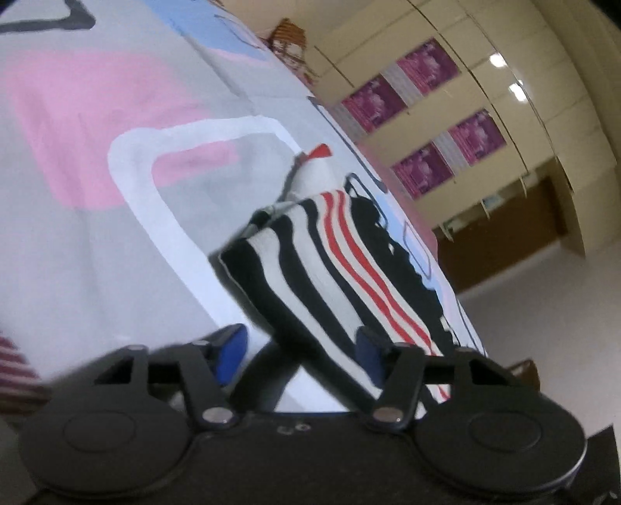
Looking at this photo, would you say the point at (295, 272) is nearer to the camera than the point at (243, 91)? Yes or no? yes
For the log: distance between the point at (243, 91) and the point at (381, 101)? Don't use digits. two hundred thirty-eight centimetres
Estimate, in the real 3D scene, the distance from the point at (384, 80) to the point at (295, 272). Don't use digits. two hundred fifty-eight centimetres
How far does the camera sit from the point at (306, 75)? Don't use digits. one hundred ninety-eight centimetres
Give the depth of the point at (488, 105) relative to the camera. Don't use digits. one hundred eighty-six centimetres
